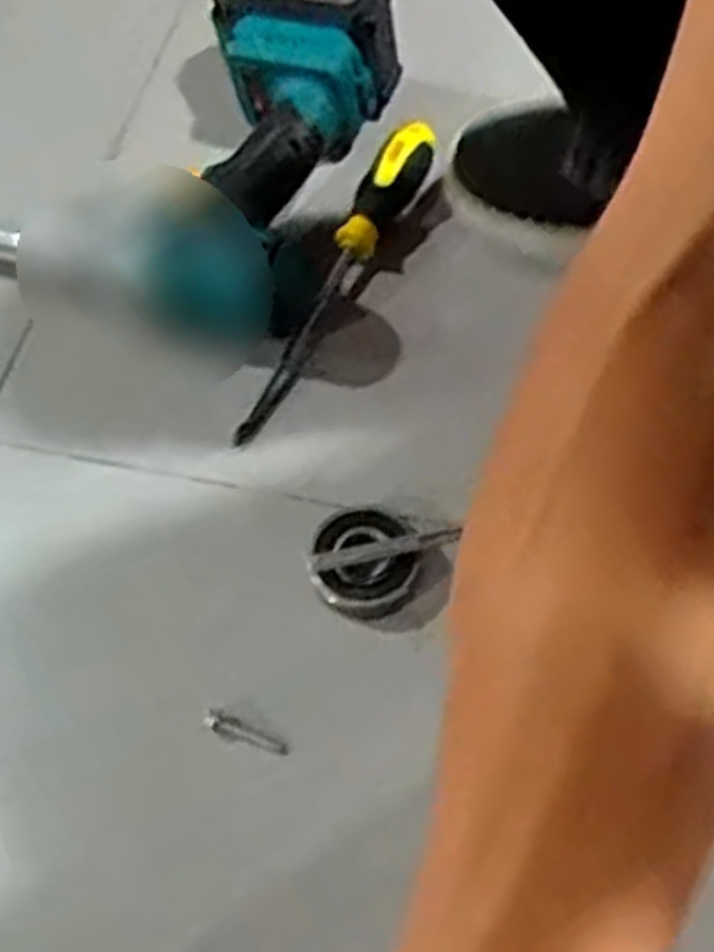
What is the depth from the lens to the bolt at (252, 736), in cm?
51.1
